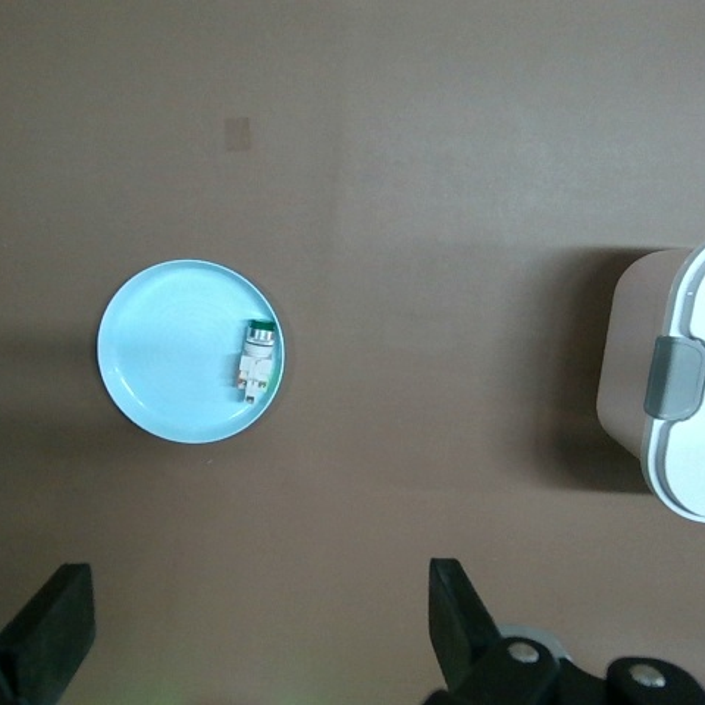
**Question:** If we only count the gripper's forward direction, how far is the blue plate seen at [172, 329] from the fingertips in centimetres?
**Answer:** Around 41.4 cm forward.

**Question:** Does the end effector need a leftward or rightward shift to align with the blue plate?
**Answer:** Easy: left.

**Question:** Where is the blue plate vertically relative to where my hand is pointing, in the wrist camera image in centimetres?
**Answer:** I'd say 5.5 cm up.

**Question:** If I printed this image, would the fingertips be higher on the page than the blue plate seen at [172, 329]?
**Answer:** No.

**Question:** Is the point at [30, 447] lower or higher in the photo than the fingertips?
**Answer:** The point at [30, 447] is higher in the photo.

